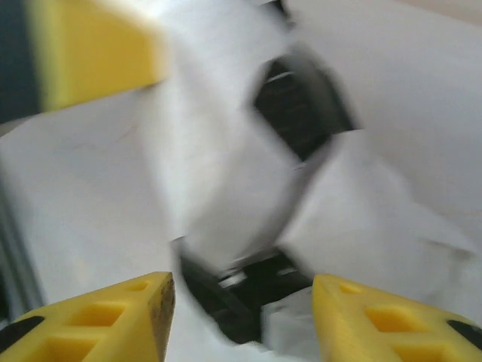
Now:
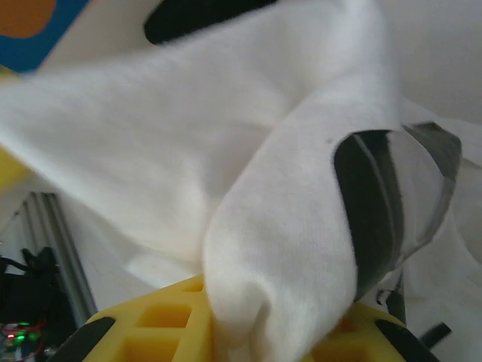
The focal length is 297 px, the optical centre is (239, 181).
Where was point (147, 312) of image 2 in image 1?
on the gripper
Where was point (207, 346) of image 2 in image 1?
on the gripper
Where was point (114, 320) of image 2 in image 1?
on the gripper
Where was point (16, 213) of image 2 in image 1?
out of view
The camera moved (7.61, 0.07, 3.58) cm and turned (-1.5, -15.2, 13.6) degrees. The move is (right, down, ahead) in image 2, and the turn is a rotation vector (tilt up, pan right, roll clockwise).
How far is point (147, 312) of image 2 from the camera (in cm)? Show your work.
In image 1: it moves with the camera, so can't triangulate
Estimated depth ≈ 6.9 cm
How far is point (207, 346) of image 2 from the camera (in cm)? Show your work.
In image 1: it moves with the camera, so can't triangulate
Estimated depth ≈ 6.0 cm
